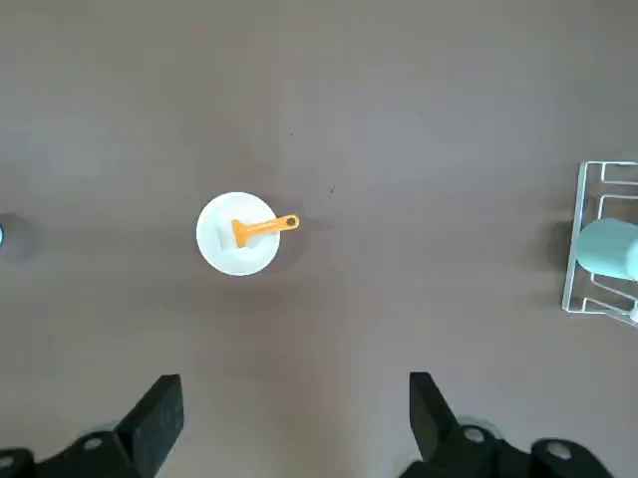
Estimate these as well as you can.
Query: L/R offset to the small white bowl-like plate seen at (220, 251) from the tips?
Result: Left by 14 centimetres.
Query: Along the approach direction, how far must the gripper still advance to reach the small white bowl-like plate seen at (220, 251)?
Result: 42 centimetres.
